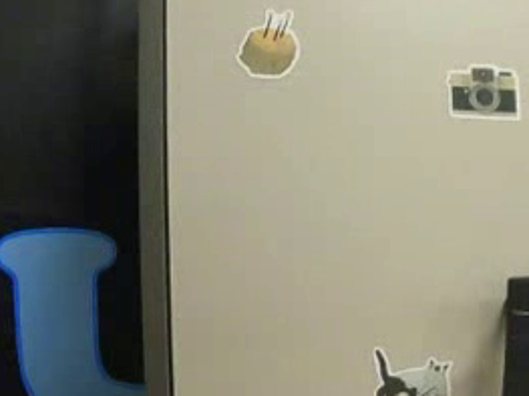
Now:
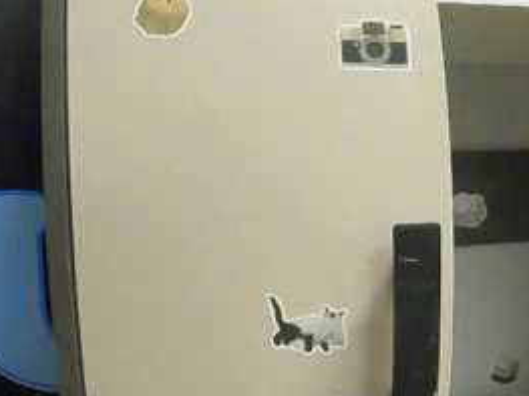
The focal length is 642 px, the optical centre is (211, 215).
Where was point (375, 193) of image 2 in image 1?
[485, 244]
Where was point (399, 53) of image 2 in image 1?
[508, 101]
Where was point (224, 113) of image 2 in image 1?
[333, 158]
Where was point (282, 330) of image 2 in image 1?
[386, 384]
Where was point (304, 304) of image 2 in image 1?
[409, 357]
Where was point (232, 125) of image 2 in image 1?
[341, 171]
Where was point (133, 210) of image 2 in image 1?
[237, 257]
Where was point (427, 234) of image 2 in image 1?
out of view
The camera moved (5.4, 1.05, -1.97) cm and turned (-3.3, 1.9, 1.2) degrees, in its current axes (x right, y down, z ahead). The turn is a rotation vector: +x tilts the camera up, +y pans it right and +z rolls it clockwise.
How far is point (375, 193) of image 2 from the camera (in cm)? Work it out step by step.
Match in image 1: (485, 244)
Lens distortion: too large to triangulate
Depth ≈ 41.2 cm
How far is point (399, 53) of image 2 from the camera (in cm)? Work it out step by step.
Match in image 1: (508, 101)
Lens distortion: too large to triangulate
Depth ≈ 40.7 cm
